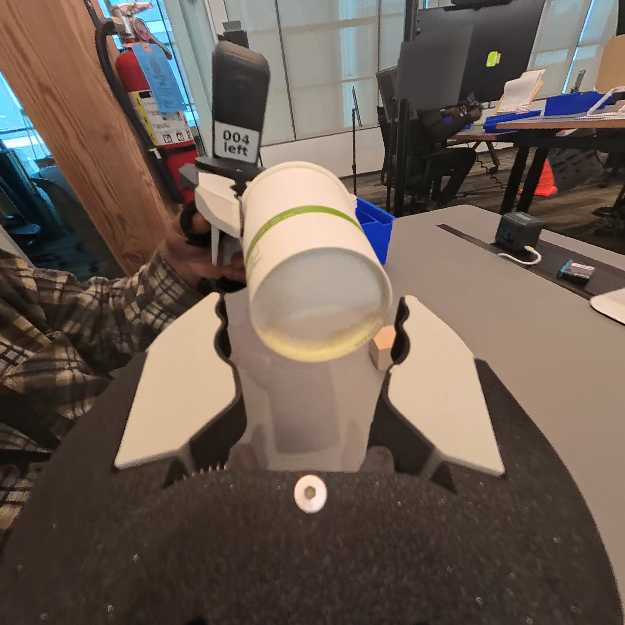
Q: Estimate depth: the spot at (x=356, y=126). Use a full sentence.
A: The distance between the lens and the spot at (x=356, y=126) is 4.66 m.
Q: Estimate the camera's range to the spot at (x=207, y=399). Use a full sentence.
A: The spot at (x=207, y=399) sits 0.07 m from the camera.
Q: camera to the spot at (x=416, y=269) distance pls
Use a full sentence.
A: The depth at the spot at (x=416, y=269) is 0.54 m.
